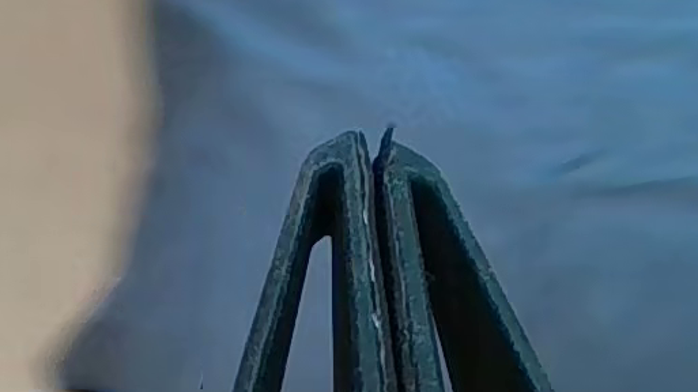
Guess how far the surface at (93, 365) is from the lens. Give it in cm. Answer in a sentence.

The z-distance from the camera to the surface at (93, 365) is 54.2 centimetres.

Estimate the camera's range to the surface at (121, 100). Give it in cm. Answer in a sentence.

From where the picture was taken, the surface at (121, 100) is about 109.6 centimetres away.

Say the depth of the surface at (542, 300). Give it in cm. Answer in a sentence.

The surface at (542, 300) has a depth from the camera of 46.1 centimetres.

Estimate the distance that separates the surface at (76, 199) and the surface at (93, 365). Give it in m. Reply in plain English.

Straight-line distance, the surface at (76, 199) to the surface at (93, 365): 0.545 metres.

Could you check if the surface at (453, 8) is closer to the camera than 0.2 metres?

No.

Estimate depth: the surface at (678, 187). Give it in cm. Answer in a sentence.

Relative to the camera, the surface at (678, 187) sits at a depth of 47.3 centimetres.

